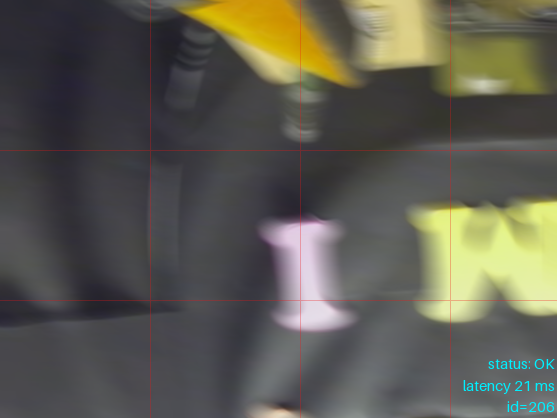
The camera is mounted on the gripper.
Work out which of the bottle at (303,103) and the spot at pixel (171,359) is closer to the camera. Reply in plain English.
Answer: The bottle at (303,103), it seems.
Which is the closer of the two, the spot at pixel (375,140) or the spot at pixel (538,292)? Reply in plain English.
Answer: Looks like the spot at pixel (538,292).
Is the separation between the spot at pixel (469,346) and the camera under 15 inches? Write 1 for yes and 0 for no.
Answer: 0
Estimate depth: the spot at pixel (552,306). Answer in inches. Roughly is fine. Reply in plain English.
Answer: Around 27 inches.
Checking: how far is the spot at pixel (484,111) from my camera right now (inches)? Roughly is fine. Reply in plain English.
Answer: Approximately 31 inches.
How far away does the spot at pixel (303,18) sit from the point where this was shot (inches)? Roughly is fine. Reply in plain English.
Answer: It's 4 inches away.
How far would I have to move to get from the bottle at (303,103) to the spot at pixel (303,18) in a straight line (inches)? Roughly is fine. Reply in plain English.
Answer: Estimated: 27 inches.
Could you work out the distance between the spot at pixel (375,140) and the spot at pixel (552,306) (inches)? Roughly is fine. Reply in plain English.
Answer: ~25 inches
